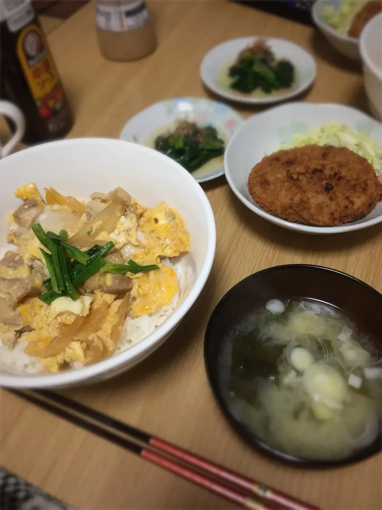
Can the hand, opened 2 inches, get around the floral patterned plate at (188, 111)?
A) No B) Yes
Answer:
A) No
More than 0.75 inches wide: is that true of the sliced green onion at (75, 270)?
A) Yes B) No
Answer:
A) Yes
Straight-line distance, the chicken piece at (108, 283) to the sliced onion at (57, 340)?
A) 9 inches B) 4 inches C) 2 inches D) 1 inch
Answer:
C) 2 inches
